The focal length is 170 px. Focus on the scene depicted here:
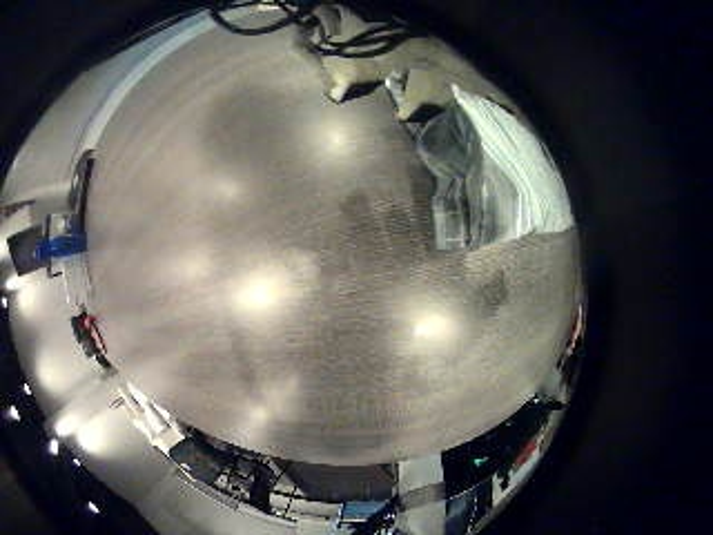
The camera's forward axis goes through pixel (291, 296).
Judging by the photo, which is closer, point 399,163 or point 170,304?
point 399,163

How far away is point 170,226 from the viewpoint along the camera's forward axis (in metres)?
0.150

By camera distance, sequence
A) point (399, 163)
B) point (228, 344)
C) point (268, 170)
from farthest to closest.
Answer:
point (228, 344) → point (268, 170) → point (399, 163)

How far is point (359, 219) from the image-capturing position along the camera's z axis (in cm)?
9.8

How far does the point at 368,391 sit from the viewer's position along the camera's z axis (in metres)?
0.131

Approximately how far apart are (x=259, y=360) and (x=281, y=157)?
0.582ft

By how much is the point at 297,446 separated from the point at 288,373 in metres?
0.151

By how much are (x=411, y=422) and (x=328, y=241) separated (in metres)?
0.203

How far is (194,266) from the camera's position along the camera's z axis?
151 mm

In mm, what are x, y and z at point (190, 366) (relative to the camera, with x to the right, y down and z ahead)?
(-143, 101, 206)

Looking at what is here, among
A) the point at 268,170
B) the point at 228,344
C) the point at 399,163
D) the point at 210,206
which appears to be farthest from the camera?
the point at 228,344

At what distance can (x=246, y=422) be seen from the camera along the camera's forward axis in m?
0.206

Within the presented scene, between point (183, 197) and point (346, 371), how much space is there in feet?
0.746

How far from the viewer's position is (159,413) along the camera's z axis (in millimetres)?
1316

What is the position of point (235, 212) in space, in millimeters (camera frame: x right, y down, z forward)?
(-45, -68, 123)

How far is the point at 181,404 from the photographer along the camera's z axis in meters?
0.271

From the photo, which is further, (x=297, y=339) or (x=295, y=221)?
(x=297, y=339)

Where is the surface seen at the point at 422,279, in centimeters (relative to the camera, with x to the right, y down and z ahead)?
(9.0, -1.2, 9.5)

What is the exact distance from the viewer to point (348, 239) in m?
0.104

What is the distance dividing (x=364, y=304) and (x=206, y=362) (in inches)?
7.59

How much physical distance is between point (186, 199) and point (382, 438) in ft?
1.117

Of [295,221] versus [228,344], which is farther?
[228,344]

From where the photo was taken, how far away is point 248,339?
0.155 m
